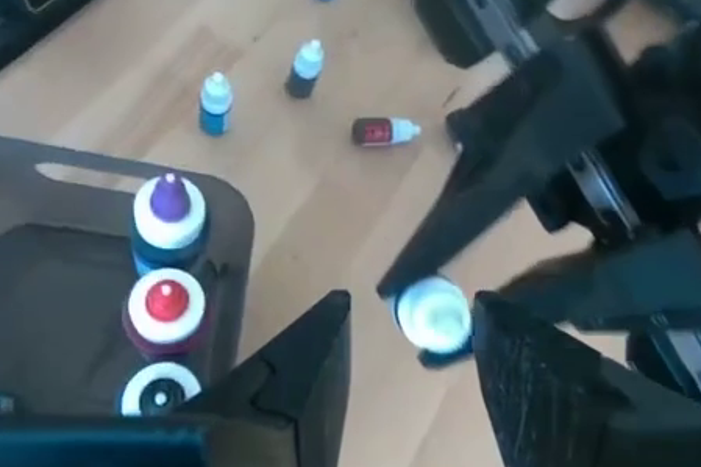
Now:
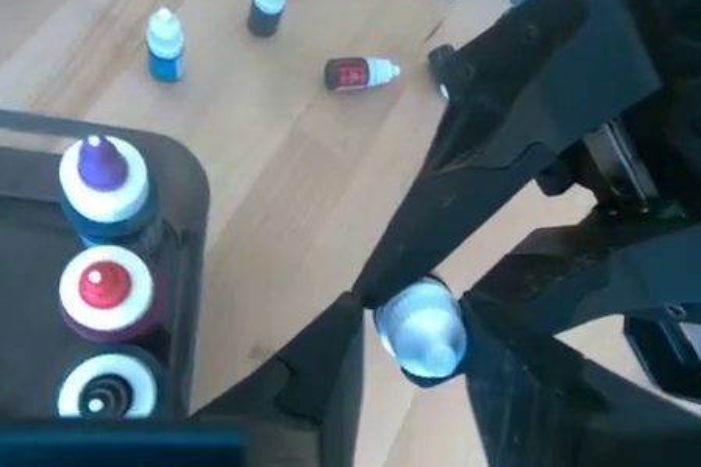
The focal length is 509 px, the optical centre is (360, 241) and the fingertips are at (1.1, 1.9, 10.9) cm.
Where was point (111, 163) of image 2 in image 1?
[180, 197]
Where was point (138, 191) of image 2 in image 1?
[196, 223]
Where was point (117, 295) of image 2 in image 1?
[177, 311]
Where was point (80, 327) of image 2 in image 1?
[140, 338]
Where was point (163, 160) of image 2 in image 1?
[214, 198]
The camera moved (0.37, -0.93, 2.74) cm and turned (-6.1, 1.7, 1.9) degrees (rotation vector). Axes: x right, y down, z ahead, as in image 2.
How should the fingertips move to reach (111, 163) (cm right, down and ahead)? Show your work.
Same point in image 1: (180, 197)
Lens distortion: small
Without the rotation = (180, 197) rotated by (6.1, -1.7, -1.9) degrees = (158, 147)
Shift in x = 158 - 111 = 47 px
Pixels from centre = 158 - 360 = -202 px
Depth = (focal length × move right - pixels from centre × move ahead) / shift = (509 × 0.37 - (-202) × 2.74) / 47 = (188.33 - (-553.48)) / 47 = 741.81 / 47 = 15.8 cm
Right of the camera = (x - centre x) × depth / focal length = (111 - 360) × 15.8 / 509 = -7.7 cm
Down from the camera = (y - centre y) × depth / focal length = (163 - 241) × 15.8 / 509 = -2.4 cm
Offset = (right, down, depth) - fingertips = (-7.7, -2.4, 15.8) - (1.1, 1.9, 10.9) = (-8.8, -4.3, 4.9) cm
Is that point where the fingertips would close? no
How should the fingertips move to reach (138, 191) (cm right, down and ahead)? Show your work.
Same point in image 1: (196, 223)
Lens distortion: small
Without the rotation = (196, 223) rotated by (6.1, -1.7, -1.9) degrees = (176, 174)
Shift in x = 176 - 138 = 38 px
Pixels from centre = 176 - 360 = -184 px
Depth = (focal length × move right - pixels from centre × move ahead) / shift = (509 × 0.37 - (-184) × 2.74) / 38 = (188.33 - (-504.16)) / 38 = 692.49 / 38 = 18.2 cm
Right of the camera = (x - centre x) × depth / focal length = (138 - 360) × 18.2 / 509 = -7.9 cm
Down from the camera = (y - centre y) × depth / focal length = (191 - 241) × 18.2 / 509 = -1.8 cm
Offset = (right, down, depth) - fingertips = (-7.9, -1.8, 18.2) - (1.1, 1.9, 10.9) = (-9.0, -3.7, 7.3) cm
Is that point where the fingertips would close? no
